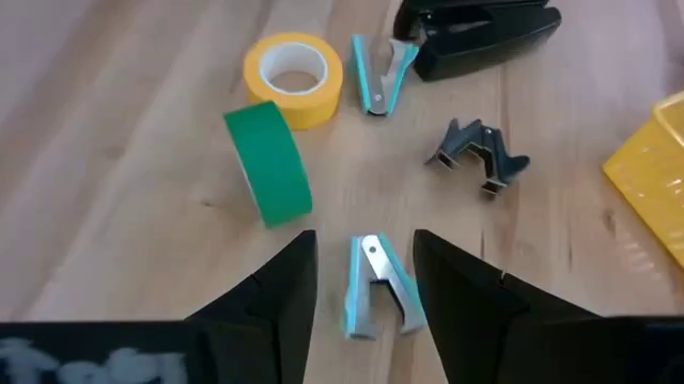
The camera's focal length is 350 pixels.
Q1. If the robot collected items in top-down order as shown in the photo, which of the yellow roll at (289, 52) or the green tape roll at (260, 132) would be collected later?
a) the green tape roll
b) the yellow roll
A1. a

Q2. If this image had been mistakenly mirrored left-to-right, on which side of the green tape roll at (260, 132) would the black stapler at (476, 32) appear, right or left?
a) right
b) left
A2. b

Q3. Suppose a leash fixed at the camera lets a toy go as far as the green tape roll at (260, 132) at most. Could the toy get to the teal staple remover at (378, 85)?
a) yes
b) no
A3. b

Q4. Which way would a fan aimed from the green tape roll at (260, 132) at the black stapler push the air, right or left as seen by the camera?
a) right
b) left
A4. a

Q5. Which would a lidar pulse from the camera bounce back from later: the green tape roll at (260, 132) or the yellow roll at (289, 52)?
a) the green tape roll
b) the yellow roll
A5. b

